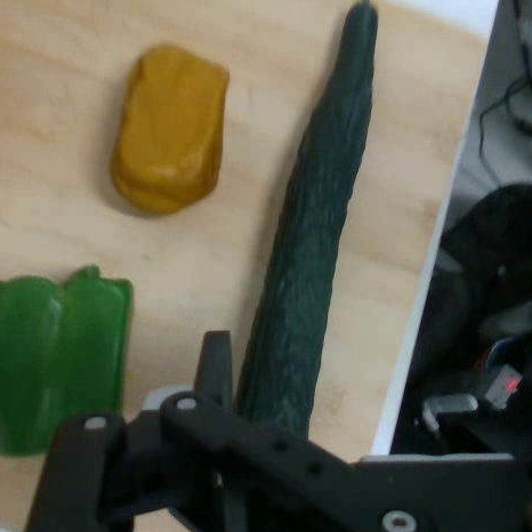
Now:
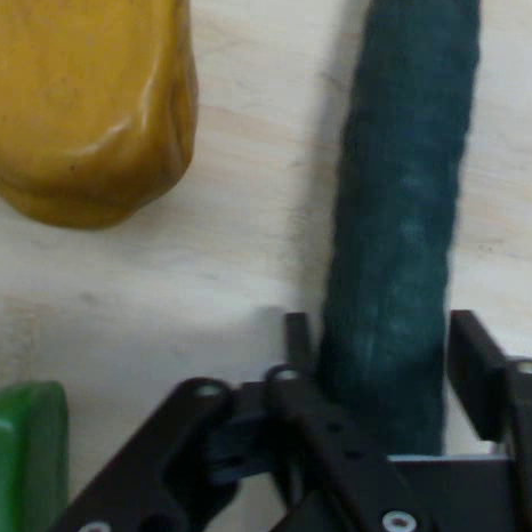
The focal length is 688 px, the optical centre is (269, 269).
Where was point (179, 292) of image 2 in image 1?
[201, 260]
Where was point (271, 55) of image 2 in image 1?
[265, 140]
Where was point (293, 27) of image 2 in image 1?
[279, 127]
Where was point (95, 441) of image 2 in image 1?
[145, 334]
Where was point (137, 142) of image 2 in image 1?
[195, 170]
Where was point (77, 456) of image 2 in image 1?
[134, 341]
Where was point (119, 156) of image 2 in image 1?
[185, 176]
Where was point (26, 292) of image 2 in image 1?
[116, 249]
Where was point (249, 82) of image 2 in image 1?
[251, 152]
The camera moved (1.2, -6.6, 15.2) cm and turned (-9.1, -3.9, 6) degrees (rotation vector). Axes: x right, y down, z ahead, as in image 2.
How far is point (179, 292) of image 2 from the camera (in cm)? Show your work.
Match in image 1: (201, 260)
Lens distortion: small
With the camera's turn undone = (201, 260) rotated by (9.1, 3.9, -6) degrees = (241, 155)
Shift in y = 155 - 292 = -137 px
Pixels from centre = 155 - 269 = -114 px
Depth = (focal length * move down - pixels from centre * move ahead) / shift = (688 * (-6.6) - (-114) * 15.2) / (-137) = (-4540.8 - (-1732.8)) / (-137) = -2808 / (-137) = 20.5 cm
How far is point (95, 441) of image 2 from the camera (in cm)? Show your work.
Match in image 1: (145, 334)
Lens distortion: small
With the camera's turn undone = (145, 334) rotated by (9.1, 3.9, -6) degrees = (195, 235)
Shift in y = 235 - 441 = -206 px
Pixels from centre = 235 - 269 = -34 px
Depth = (focal length * move down - pixels from centre * move ahead) / shift = (688 * (-6.6) - (-34) * 15.2) / (-206) = (-4540.8 - (-516.8)) / (-206) = -4024 / (-206) = 19.5 cm
